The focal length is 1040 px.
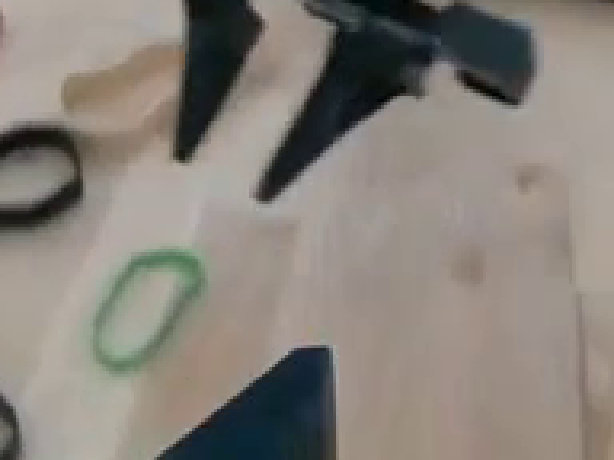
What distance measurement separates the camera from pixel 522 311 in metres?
0.489

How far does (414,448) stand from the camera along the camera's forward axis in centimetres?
42.7

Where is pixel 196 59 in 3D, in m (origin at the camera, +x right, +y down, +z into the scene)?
(-0.042, -0.067, 0.410)

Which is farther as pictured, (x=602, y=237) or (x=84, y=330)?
(x=602, y=237)

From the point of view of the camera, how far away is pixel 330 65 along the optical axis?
1.271 feet

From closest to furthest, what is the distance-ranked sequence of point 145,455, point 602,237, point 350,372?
point 145,455 < point 350,372 < point 602,237

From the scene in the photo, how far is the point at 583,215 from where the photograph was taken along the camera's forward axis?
1.778 ft

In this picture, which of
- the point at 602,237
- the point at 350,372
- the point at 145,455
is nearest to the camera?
the point at 145,455

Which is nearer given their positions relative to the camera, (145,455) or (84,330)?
(145,455)

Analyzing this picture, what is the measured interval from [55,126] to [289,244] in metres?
0.138

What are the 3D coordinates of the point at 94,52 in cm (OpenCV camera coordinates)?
(-12.3, -10.5, 61.9)

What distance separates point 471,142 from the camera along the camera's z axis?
582mm

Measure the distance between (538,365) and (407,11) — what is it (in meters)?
0.181

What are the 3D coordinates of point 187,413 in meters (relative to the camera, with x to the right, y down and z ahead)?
(-0.048, 0.075, 0.433)

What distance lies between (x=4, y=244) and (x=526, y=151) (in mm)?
281

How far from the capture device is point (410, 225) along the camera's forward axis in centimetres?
52.8

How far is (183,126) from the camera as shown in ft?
1.364

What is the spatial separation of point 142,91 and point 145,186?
84 mm

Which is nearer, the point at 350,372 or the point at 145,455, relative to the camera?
the point at 145,455

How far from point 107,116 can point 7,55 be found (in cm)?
8.1

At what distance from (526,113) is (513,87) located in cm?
25.1

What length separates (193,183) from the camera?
539mm

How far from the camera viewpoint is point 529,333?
47.8 centimetres
